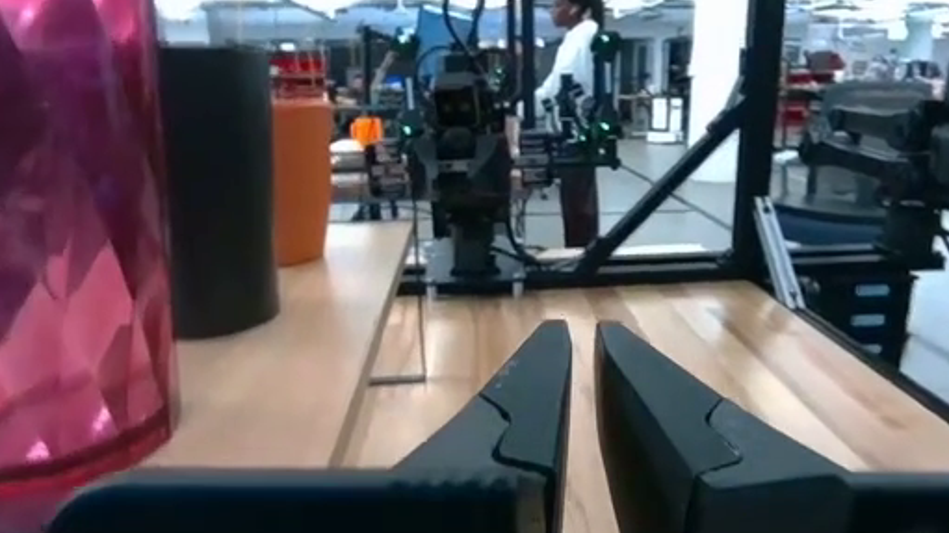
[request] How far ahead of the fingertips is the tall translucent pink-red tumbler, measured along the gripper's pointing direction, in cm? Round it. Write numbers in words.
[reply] Five centimetres
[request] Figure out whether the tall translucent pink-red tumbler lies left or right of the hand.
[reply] Left
